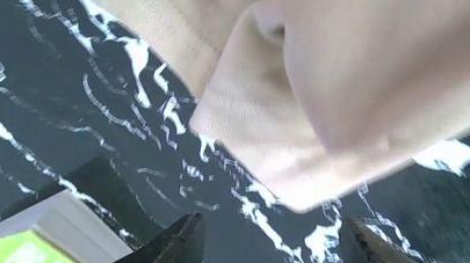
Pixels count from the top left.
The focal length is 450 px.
hand lateral shift for the tan cloth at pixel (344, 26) (metres; count left as positive)	-0.02
remaining stroke from the fingertips to the tan cloth (metres)	0.04
